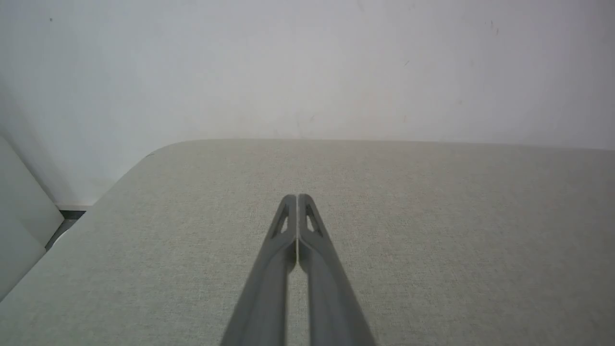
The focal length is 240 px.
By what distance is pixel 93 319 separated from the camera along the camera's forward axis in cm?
17.8

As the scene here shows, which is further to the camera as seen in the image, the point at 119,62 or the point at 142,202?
the point at 119,62

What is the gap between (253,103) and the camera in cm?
57.0

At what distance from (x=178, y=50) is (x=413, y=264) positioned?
0.581 meters

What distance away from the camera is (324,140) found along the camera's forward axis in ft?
1.470

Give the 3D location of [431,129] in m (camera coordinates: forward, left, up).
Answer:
(0.609, -0.326, 0.100)

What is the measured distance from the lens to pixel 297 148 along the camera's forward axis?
0.412 m

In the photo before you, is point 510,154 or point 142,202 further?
point 510,154

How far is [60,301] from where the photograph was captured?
0.192m

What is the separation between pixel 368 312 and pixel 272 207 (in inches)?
5.58

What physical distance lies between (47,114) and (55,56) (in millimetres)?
171

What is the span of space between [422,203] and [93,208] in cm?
42.3

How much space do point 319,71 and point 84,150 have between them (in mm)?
678

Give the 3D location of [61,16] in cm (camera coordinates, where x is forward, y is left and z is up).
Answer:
(45.8, 51.0, 31.7)

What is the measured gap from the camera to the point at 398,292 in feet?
0.622

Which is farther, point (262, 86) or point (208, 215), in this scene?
point (262, 86)

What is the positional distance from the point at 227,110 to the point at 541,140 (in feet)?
2.790

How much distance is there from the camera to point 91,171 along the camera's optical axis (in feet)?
2.227

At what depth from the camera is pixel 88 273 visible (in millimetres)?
214

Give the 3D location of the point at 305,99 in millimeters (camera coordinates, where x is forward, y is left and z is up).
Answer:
(565, 0, 163)

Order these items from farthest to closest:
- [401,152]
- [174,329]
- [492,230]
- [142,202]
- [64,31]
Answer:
[64,31]
[401,152]
[142,202]
[492,230]
[174,329]

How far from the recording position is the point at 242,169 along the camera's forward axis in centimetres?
34.8

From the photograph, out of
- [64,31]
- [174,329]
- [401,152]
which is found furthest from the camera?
[64,31]
